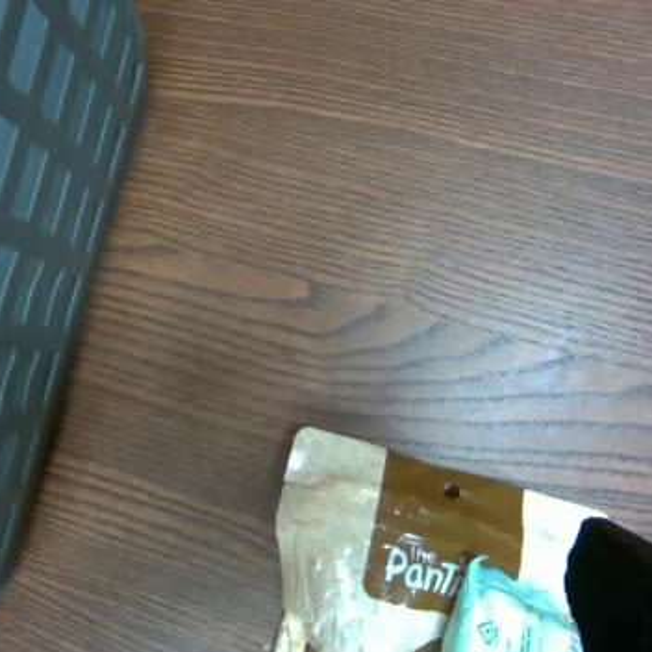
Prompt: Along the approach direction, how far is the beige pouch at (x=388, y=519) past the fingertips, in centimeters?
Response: 13 centimeters

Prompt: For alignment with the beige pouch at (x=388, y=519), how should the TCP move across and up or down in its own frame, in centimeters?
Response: right 5 centimeters and down 12 centimeters

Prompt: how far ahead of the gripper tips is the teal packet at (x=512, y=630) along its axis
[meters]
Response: 0.10 meters

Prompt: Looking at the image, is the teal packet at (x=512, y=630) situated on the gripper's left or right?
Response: right

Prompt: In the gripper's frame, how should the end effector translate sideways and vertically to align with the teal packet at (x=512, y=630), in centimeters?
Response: right 10 centimeters and down 14 centimeters

